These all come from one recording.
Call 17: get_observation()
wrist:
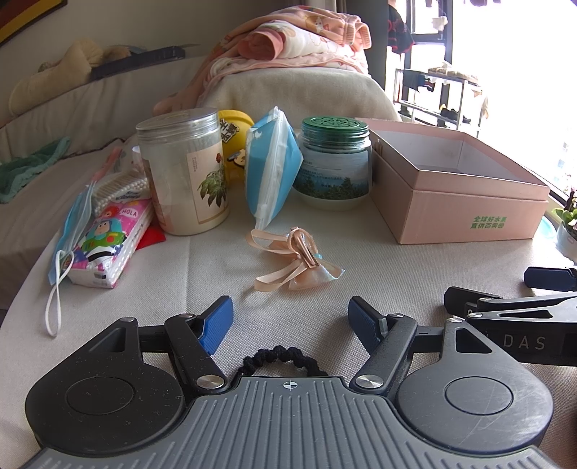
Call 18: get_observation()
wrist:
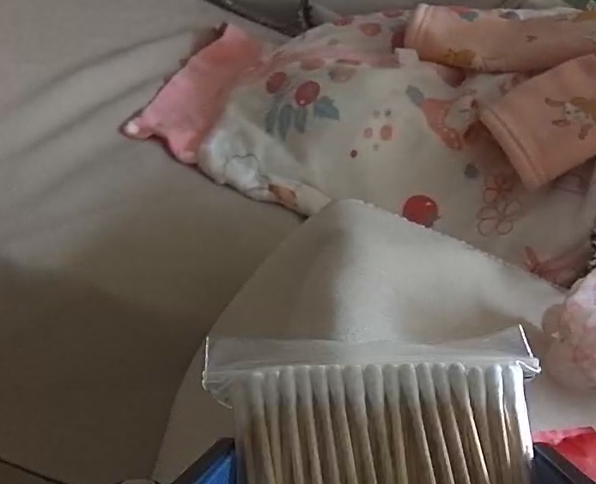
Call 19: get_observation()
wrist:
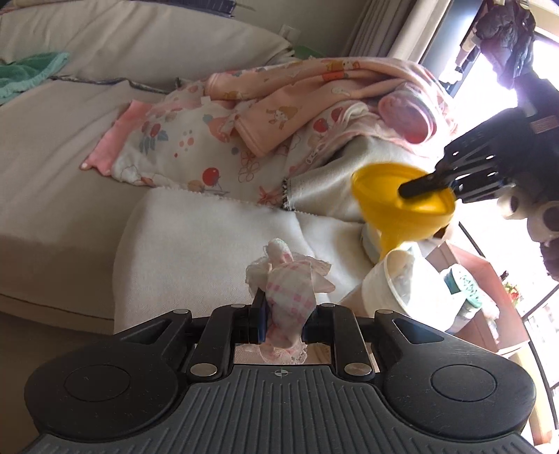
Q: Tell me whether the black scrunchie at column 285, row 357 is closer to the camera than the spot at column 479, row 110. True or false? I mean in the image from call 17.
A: true
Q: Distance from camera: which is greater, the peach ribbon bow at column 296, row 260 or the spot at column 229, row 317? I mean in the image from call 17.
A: The peach ribbon bow at column 296, row 260 is the farther one.
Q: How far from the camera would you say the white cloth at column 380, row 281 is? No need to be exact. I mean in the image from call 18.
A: About 29 cm.
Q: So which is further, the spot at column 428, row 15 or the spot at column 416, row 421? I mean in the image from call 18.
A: The spot at column 428, row 15 is the farther one.
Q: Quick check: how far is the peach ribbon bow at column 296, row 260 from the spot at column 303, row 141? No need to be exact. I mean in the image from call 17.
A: 11 cm
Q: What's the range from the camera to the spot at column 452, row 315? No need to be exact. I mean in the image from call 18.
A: The camera is 29 cm from the spot at column 452, row 315.
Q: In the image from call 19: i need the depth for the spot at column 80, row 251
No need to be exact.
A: 27 cm, roughly.
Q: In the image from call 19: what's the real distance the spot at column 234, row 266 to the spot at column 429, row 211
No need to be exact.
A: Around 18 cm, point to point.
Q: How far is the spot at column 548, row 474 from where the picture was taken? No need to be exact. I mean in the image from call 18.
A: Maybe 11 cm.
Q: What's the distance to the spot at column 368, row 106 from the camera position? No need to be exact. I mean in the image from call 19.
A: The camera is 32 cm from the spot at column 368, row 106.
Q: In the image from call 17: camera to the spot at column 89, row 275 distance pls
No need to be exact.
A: Close to 16 cm.
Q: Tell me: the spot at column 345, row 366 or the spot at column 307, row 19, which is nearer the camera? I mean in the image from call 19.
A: Going with the spot at column 345, row 366.
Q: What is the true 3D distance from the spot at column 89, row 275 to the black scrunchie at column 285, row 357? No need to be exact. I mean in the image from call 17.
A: I get 16 cm.
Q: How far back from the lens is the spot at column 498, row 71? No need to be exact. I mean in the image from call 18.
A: 52 cm from the camera.
